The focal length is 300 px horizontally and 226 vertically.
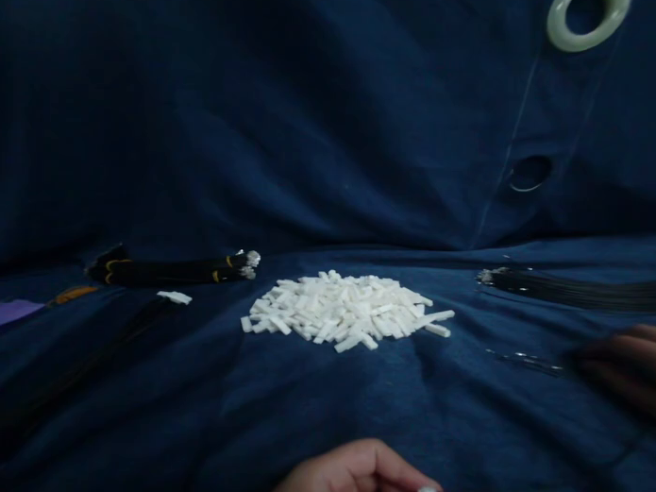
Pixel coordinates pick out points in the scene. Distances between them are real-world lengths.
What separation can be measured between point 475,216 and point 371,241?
0.463ft

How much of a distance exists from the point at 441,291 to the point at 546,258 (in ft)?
0.556

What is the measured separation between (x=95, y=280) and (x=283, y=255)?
0.304 meters

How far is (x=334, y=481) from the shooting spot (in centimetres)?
12.9

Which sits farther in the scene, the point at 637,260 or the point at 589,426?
the point at 637,260

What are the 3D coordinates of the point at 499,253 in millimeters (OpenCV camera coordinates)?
(239, 15, 418)

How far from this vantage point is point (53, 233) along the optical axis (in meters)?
0.468

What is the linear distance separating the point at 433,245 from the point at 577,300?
18.7cm

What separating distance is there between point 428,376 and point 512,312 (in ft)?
0.499

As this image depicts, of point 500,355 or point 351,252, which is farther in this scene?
point 351,252

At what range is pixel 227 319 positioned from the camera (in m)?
0.342

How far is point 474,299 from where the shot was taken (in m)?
0.348

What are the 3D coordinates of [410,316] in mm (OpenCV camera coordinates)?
(90, 101, 310)

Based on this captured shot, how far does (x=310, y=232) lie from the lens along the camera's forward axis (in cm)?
44.4

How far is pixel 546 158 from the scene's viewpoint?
0.371 metres

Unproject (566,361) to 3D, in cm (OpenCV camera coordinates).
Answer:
(21.2, 13.5, 24.5)

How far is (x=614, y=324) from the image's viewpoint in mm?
288

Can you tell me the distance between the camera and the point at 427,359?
0.845ft

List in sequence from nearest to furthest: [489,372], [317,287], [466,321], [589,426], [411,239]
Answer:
1. [589,426]
2. [489,372]
3. [466,321]
4. [317,287]
5. [411,239]

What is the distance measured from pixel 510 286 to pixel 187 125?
0.466 m

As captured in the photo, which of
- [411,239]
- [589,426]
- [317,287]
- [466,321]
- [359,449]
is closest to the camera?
[359,449]

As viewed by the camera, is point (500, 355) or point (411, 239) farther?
point (411, 239)

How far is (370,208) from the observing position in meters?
0.412
